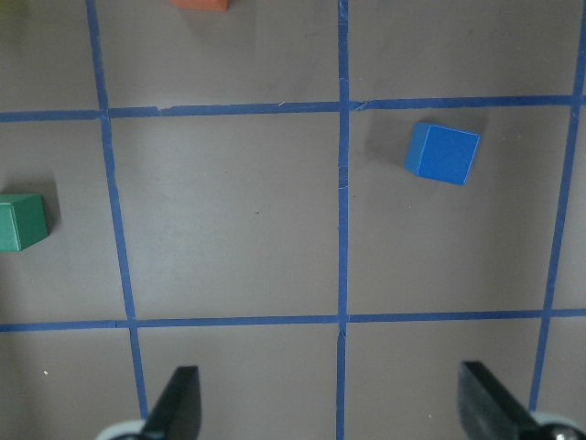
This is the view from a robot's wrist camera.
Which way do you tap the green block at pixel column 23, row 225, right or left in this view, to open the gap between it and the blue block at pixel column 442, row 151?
left
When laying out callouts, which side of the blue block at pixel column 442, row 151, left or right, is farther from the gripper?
right
